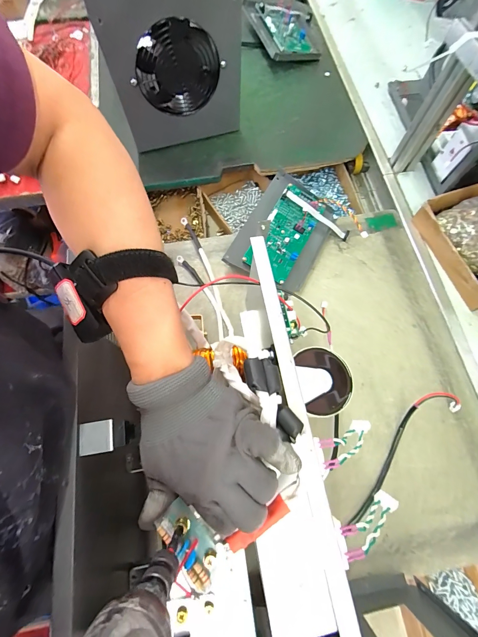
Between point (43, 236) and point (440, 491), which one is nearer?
point (440, 491)

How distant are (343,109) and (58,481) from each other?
862 millimetres

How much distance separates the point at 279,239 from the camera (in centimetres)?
54.2

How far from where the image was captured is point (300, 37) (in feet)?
2.386

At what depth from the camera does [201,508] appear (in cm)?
21.3

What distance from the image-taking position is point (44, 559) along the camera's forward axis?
0.205m

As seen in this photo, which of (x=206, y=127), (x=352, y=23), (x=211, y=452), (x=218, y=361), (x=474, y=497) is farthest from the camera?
(x=352, y=23)

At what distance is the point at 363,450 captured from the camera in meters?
0.444

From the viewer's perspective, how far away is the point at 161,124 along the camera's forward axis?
580 mm

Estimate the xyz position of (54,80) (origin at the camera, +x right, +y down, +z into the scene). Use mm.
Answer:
(-120, -154, 184)

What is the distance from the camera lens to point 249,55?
75.7cm

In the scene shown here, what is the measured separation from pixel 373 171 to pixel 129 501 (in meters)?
0.809

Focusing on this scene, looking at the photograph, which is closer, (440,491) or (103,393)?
(103,393)

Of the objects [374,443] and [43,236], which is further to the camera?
[43,236]

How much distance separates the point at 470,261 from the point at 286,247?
321 millimetres

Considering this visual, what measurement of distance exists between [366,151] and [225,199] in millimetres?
343

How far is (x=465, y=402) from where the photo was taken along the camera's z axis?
0.465 meters

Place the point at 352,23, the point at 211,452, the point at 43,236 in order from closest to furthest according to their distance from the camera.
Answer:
the point at 211,452, the point at 352,23, the point at 43,236

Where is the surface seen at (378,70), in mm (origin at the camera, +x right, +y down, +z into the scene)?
(373, -666, 761)

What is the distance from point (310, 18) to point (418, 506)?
3.801 feet

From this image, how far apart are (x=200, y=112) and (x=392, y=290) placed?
20.94 inches

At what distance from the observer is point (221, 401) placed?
230 mm

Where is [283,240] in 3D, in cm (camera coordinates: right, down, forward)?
(8.5, -14.9, 53.9)
